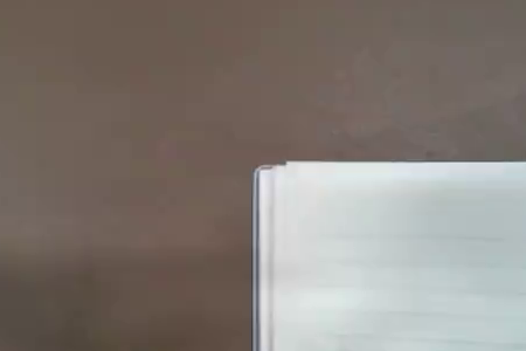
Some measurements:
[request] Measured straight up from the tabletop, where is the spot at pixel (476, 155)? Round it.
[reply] ~0.00 metres
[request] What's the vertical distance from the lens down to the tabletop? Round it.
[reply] ~0.15 metres
